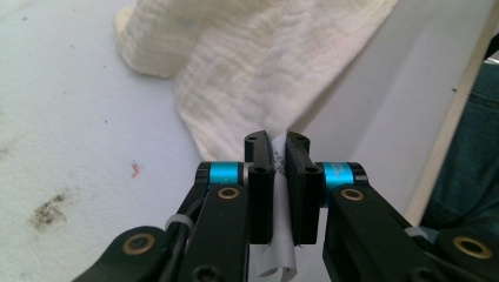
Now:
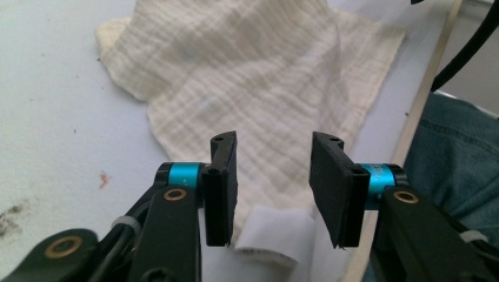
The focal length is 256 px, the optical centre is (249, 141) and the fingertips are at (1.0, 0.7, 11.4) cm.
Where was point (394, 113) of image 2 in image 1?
[439, 89]
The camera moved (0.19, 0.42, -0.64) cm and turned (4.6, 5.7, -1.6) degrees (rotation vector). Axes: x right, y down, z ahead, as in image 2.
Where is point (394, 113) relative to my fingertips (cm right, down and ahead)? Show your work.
In image 1: (439, 89)
Lens distortion: small
Without the rotation = (439, 89) rotated by (-4.6, -5.7, 1.6) degrees = (401, 117)
Shift in x = 401 − 394 = 7 px, too small to triangulate
Depth by eye ≈ 20.3 cm
Right of the camera = (x − centre x) × depth / focal length = (394 − 249) × 20.3 / 256 = 11.5 cm
Down from the camera = (y − centre y) × depth / focal length = (113 − 141) × 20.3 / 256 = -2.2 cm
Offset = (right, down, depth) − fingertips = (11.5, -2.2, 20.3) − (1.0, 0.7, 11.4) = (10.5, -2.9, 8.9) cm
Between the fingers? no
